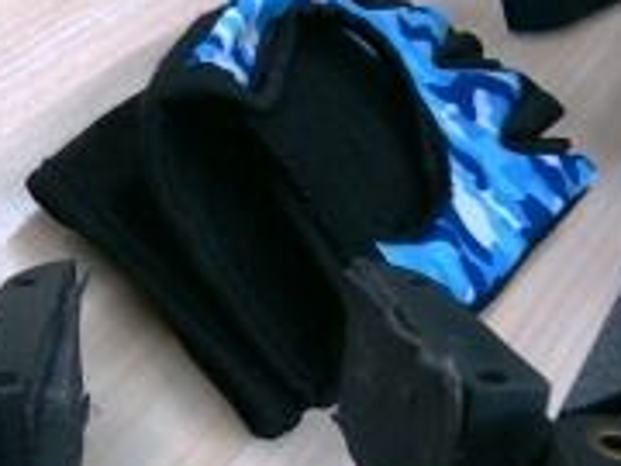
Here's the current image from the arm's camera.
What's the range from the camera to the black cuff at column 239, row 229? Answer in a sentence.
The black cuff at column 239, row 229 appears at a camera distance of 0.148 metres.
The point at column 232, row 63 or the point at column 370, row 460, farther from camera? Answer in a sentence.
Of the point at column 232, row 63 and the point at column 370, row 460, the camera is farther from the point at column 232, row 63.
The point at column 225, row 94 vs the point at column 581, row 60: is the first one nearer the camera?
Yes.
